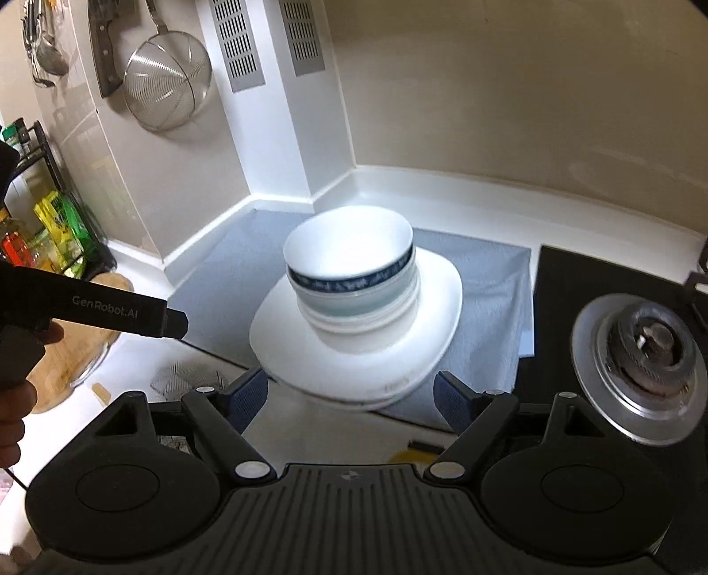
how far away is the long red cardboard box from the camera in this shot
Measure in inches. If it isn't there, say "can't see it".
can't see it
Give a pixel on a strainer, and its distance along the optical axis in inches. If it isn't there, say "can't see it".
column 166, row 84, 15.3 in
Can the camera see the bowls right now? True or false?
True
